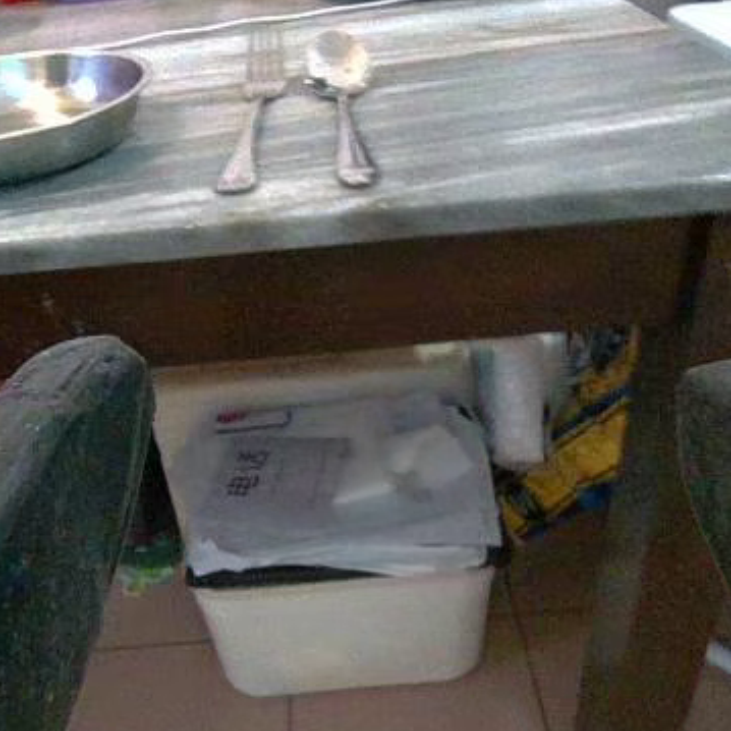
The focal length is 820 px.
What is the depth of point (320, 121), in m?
0.448
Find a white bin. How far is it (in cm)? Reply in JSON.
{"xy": [336, 615], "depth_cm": 88.2}
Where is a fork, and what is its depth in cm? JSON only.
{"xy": [241, 165], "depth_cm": 40.1}
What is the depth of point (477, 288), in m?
0.389
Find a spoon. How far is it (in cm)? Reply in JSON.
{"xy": [345, 98], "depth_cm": 46.5}
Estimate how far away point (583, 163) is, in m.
0.375
